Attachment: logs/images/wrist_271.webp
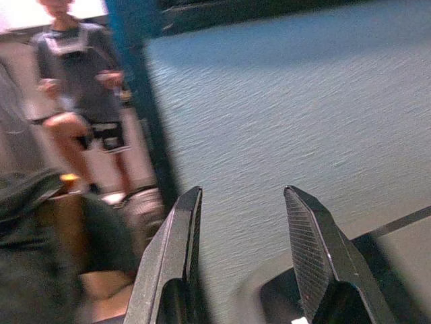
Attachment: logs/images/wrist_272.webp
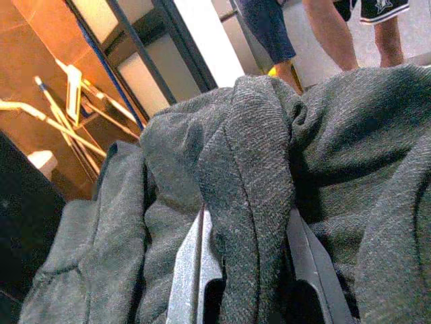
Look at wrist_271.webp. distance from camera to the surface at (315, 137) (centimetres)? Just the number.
33.4
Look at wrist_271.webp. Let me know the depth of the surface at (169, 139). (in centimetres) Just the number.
30.1
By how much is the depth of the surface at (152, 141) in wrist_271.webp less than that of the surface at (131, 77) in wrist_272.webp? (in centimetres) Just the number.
79.9
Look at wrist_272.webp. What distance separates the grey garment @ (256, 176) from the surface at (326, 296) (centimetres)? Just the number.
3.2
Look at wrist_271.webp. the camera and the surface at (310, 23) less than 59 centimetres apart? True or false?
True
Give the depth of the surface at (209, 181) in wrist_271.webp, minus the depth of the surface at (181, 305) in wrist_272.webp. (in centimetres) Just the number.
26.1
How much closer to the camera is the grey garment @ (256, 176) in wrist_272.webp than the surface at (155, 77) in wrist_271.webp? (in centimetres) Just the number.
21.1
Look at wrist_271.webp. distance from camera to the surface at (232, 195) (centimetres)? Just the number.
33.3
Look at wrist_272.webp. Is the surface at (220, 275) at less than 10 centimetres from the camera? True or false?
True
